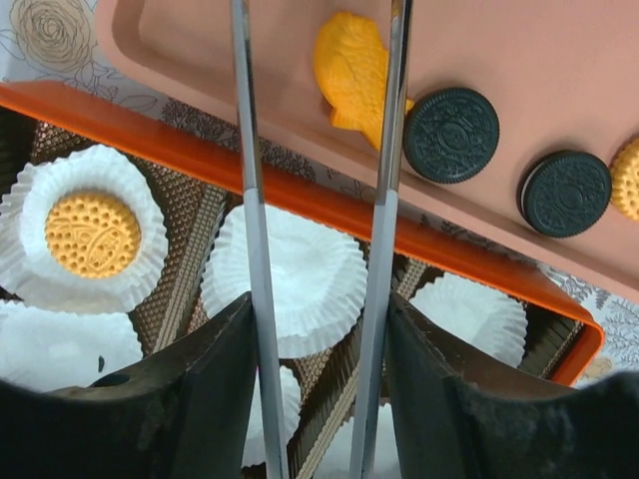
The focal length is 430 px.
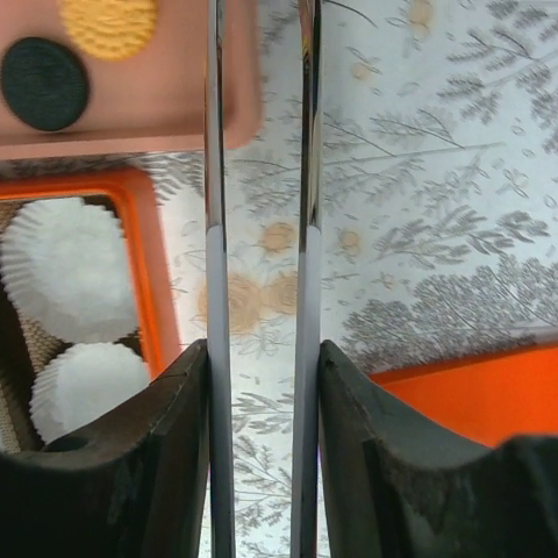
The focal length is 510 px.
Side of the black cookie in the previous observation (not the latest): right.
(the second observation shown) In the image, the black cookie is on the left.
